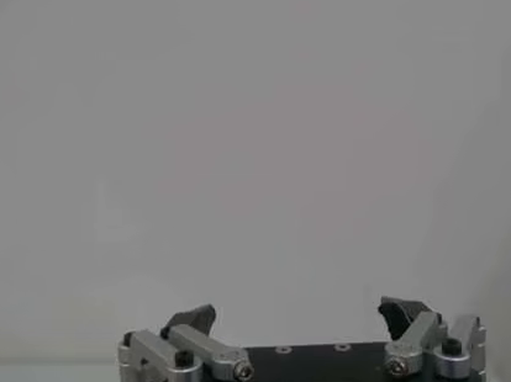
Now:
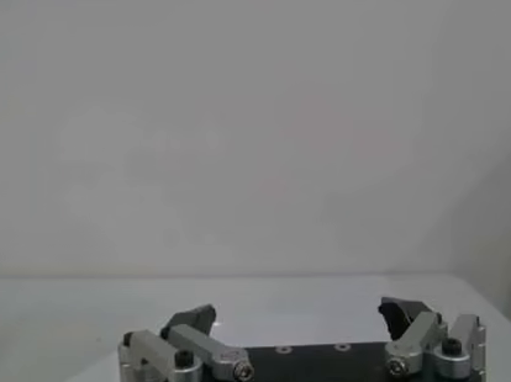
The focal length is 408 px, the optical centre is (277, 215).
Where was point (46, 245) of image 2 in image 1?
[63, 329]
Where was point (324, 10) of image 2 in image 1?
[339, 103]
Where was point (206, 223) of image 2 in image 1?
[223, 308]
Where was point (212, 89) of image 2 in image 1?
[230, 178]
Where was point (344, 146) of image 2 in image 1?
[362, 232]
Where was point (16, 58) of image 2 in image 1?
[42, 150]
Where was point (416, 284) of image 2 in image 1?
hidden
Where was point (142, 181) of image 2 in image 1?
[160, 267]
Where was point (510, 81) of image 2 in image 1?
out of view
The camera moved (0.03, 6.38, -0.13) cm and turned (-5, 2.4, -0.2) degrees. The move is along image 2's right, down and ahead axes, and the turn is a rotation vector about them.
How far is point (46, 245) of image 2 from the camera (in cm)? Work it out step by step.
Match in image 1: (63, 329)
Lens distortion: small
With the camera's turn undone = (63, 329) rotated by (5, -2.4, 0.2) degrees = (45, 293)
Parallax in y = 293 - 245 = 48 px
Pixels from centre = 293 - 215 = 78 px
Depth = (focal length * move down - pixels from centre * move ahead) / parallax = (408 * 6.38 - 78 * (-0.13)) / 48 = (2603.04 - (-10.14)) / 48 = 2613.18 / 48 = 54.4 cm
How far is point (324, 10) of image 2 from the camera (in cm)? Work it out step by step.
Match in image 1: (339, 103)
Lens distortion: small
With the camera's turn undone = (339, 103) rotated by (5, -2.4, 0.2) degrees = (324, 65)
Parallax in y = 65 - 10 = 55 px
Pixels from centre = 65 - 215 = -150 px
Depth = (focal length * move down - pixels from centre * move ahead) / parallax = (408 * 6.38 - (-150) * (-0.13)) / 55 = (2603.04 - 19.5) / 55 = 2583.54 / 55 = 47.0 cm
